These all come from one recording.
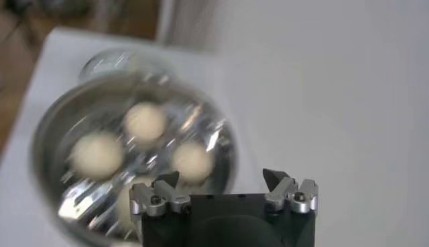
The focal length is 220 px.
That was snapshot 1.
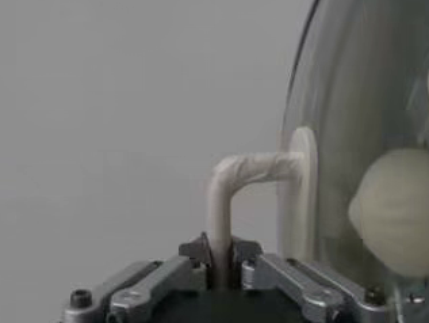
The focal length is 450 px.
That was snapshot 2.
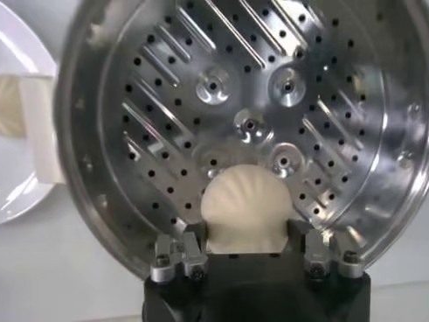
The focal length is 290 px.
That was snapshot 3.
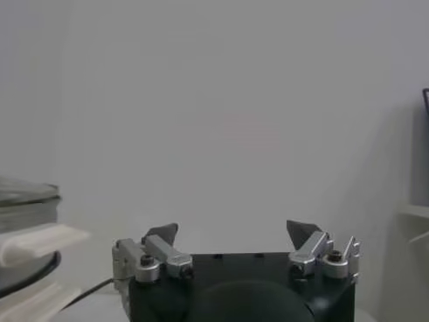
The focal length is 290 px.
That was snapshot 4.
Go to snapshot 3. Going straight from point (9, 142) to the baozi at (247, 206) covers 36.7 cm.
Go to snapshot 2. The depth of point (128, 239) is 49.2 cm.
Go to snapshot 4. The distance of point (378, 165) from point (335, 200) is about 12.2 cm.
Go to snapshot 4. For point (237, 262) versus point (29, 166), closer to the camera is point (237, 262).
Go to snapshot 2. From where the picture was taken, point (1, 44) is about 46.2 cm away.
